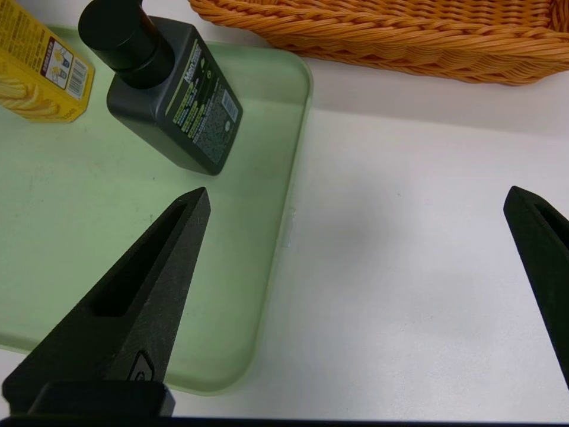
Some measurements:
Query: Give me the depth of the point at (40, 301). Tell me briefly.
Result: Depth: 31.4 cm.
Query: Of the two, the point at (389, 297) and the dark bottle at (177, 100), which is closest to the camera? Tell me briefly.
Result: The closer one is the dark bottle at (177, 100).
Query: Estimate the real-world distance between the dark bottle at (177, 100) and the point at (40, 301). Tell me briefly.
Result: Roughly 20.2 cm.
